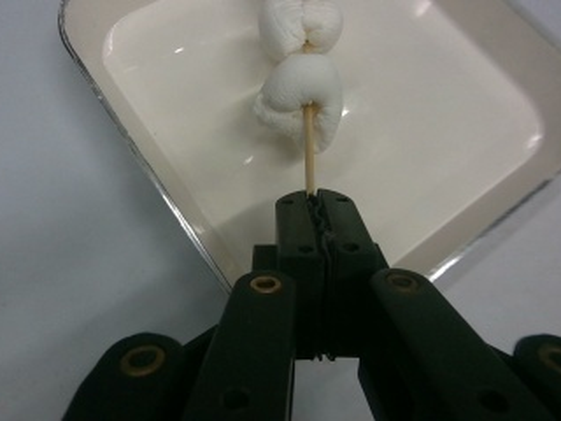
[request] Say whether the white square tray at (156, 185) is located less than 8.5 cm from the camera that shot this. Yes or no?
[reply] No.
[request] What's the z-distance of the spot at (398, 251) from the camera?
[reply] 12.7 cm.
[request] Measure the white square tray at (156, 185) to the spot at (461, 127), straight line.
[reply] 11.5 cm.
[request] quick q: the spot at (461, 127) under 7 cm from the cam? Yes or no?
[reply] No.
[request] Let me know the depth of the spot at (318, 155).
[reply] 13.6 cm.
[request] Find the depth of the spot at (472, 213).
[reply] 13.5 cm.
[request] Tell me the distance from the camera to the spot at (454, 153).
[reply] 14.3 cm.
